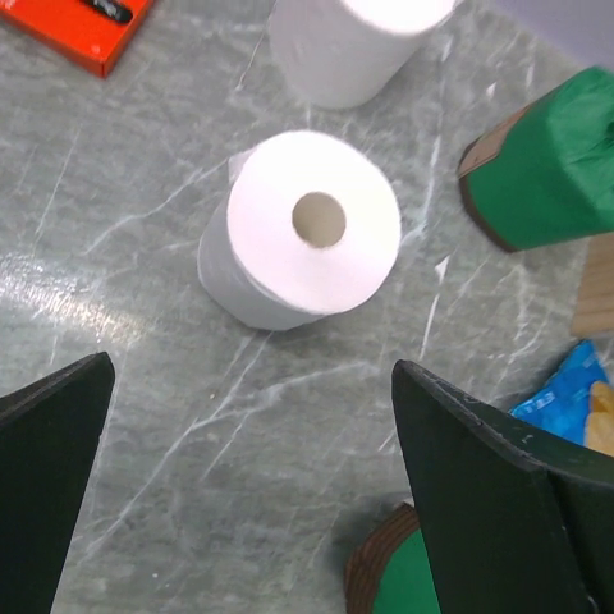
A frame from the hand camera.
**Tell me the along-axis distance from the gripper's tips to the white roll at 301,246. (in cm)**
Approximately 13.4 cm.

**Left or right: which way must the jaws travel to line up with the white roll at 301,246?**
That's right.

**How much approach distance remains between the fingertips and the chip bag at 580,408 in cm?**
I'd say 12.2 cm.

**gap between jaw tips and the green-wrapped paper towel roll at 568,169 in cm?**
The gap is 32.3 cm.

**Would the gripper have to move left or right to meet the chip bag?**
I'd say right.

